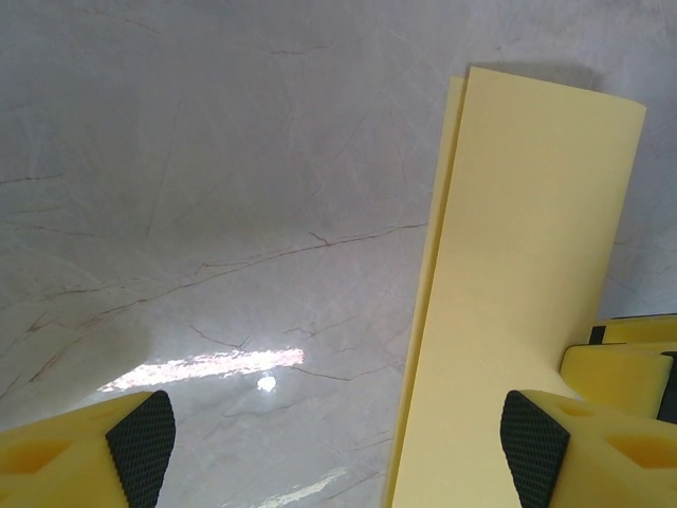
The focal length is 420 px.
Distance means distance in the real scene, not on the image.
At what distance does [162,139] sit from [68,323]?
48mm

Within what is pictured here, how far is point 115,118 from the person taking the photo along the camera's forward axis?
9.0cm

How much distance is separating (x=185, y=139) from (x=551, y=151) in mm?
141

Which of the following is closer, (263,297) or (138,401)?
(138,401)

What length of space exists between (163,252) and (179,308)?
1.6 cm

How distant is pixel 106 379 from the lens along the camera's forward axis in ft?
0.34

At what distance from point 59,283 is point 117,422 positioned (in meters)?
0.04

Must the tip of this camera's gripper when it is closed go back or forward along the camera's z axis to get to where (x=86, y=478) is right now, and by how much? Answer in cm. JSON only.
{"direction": "back", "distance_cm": 3.0}

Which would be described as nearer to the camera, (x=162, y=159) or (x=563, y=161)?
(x=162, y=159)

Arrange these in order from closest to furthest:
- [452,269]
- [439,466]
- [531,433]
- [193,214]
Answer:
1. [531,433]
2. [193,214]
3. [452,269]
4. [439,466]

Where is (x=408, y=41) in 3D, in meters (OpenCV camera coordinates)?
(0.023, -0.064, 0.123)

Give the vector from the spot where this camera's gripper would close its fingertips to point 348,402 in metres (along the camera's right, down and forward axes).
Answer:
(0.005, 0.017, 0.055)

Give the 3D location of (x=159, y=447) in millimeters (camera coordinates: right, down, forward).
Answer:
(-37, 41, 87)

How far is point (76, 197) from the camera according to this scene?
0.293 ft

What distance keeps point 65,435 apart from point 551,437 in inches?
3.34

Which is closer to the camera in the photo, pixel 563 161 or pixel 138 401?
pixel 138 401

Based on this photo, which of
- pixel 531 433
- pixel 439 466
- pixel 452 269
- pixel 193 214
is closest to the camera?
pixel 531 433

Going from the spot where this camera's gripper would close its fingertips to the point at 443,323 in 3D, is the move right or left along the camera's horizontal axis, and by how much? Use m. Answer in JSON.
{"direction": "right", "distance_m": 0.041}

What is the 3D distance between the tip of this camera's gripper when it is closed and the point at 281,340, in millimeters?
39

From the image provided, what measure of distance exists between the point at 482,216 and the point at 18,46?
14.0 centimetres

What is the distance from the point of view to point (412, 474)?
17.3cm

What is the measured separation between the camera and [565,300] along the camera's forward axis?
7.21 inches

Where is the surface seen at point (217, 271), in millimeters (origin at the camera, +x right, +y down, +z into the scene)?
(-31, 4, 110)

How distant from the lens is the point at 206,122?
3.92 inches

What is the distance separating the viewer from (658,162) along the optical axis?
227 mm

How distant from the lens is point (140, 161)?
0.309 ft

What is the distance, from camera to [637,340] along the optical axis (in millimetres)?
199
